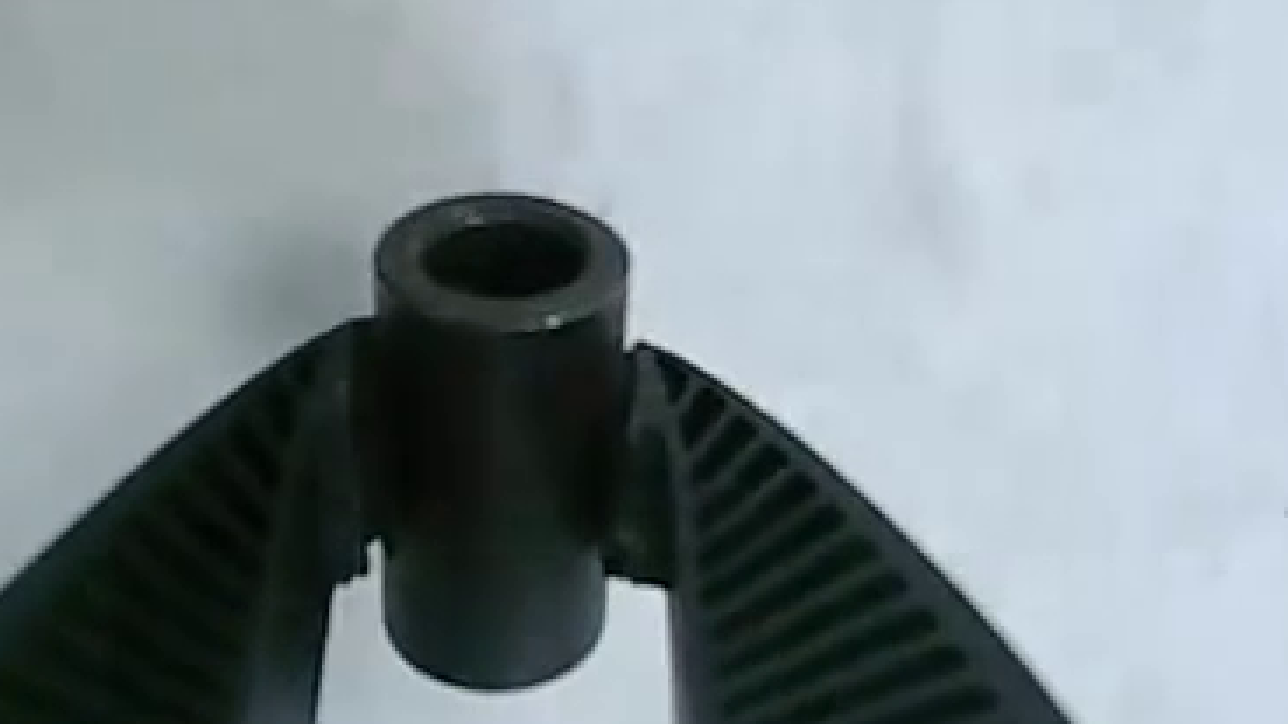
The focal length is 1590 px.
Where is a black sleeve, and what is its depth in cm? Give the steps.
Position in the image: (498, 494)
Endpoints: (461, 684), (518, 198)
Size in pixels = √((518 − 461)² + (684 − 198)²) = 489 px
Real size ≈ 4.0 cm
Depth = focal length × real size ÷ size in pixels = 1590 × 4.0 ÷ 489 = 13.0 cm
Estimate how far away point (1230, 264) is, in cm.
14.7
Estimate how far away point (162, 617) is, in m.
0.099
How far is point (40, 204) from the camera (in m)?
0.144
